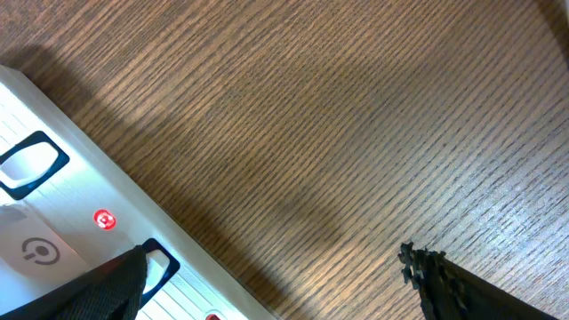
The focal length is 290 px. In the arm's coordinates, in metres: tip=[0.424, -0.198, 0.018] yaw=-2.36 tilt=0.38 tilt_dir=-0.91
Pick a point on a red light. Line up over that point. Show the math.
Red light: at (105, 220)
Going straight down, the gripper lands at: (278, 237)
Error right in the image ~ -0.062 m
Error up in the image ~ 0.013 m
Image right, in the arm's axes = (cos(yaw), sin(yaw)) = (cos(-2.36), sin(-2.36)) = (-0.710, -0.704)
Image up, in the arm's axes = (-sin(yaw), cos(yaw)) = (0.704, -0.710)
Move = error right * image right + error up * image up = -0.062 * (-0.710, -0.704) + 0.013 * (0.704, -0.710) = (0.053, 0.034) m
Target = tip + move = (0.424, -0.198) + (0.053, 0.034) = (0.477, -0.164) m
Length of the move = sqrt(0.053**2 + 0.034**2) = 0.063 m
Already lined up (within 0.02 m)? 0.063 >= 0.02, so no
